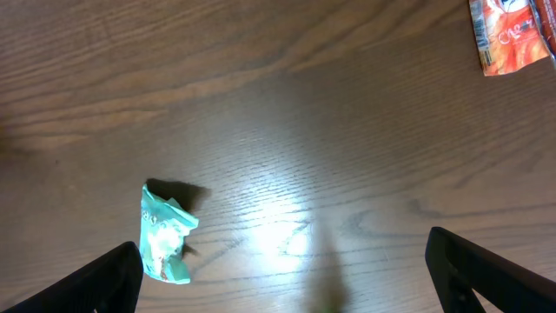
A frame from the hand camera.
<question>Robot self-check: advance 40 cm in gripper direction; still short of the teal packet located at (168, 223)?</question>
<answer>No.</answer>
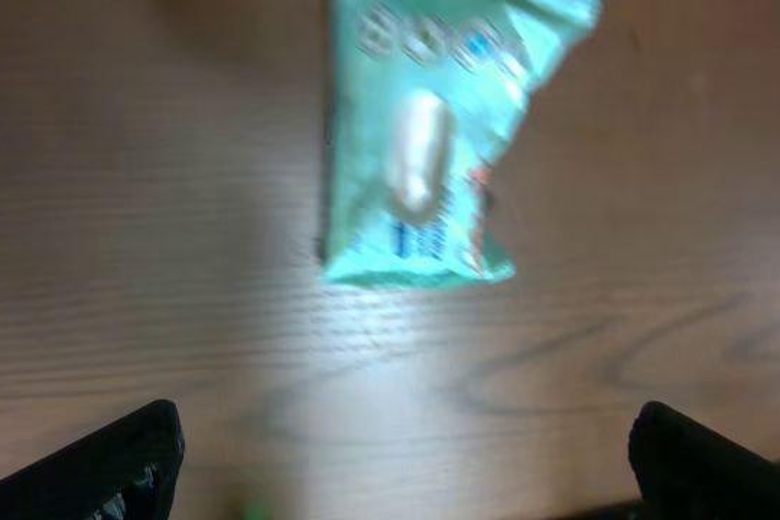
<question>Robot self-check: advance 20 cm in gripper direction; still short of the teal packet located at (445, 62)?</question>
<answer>No.</answer>
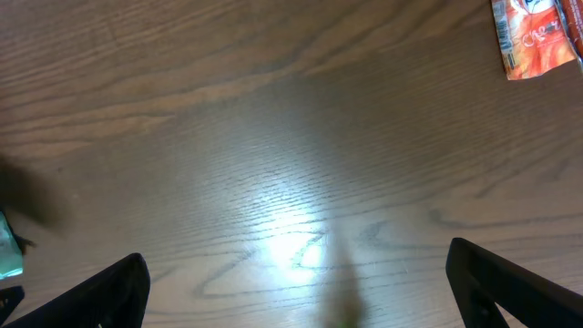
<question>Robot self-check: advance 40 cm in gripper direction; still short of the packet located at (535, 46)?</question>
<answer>No.</answer>
